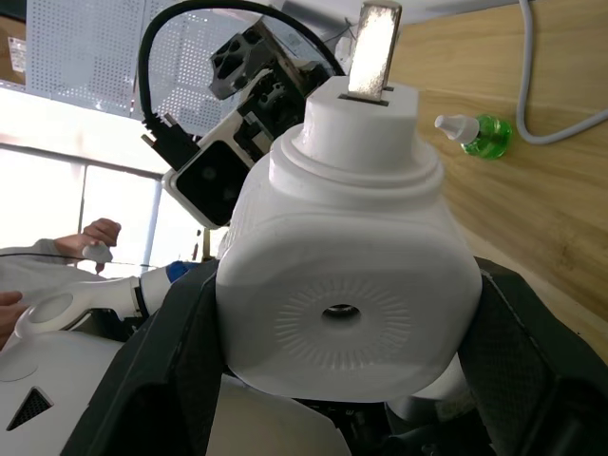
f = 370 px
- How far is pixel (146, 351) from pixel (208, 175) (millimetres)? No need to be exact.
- Roughly 151 millimeters.
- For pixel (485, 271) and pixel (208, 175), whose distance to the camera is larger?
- Pixel (208, 175).
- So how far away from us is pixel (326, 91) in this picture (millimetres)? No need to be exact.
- Roughly 79 millimeters.
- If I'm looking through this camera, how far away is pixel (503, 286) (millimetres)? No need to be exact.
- Roughly 75 millimeters.
